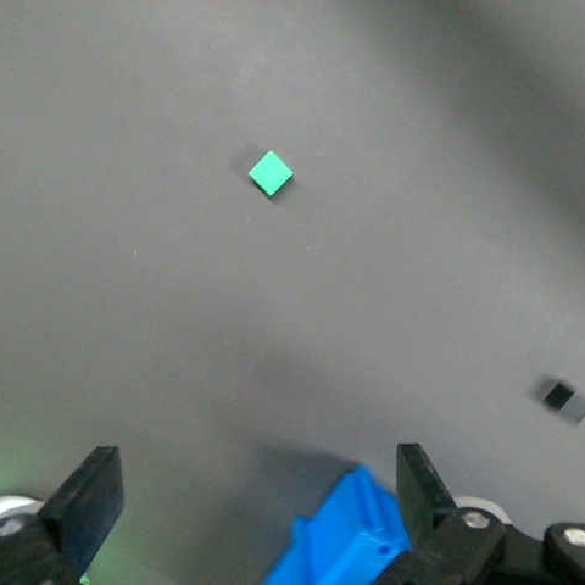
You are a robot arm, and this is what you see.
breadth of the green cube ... 36 mm
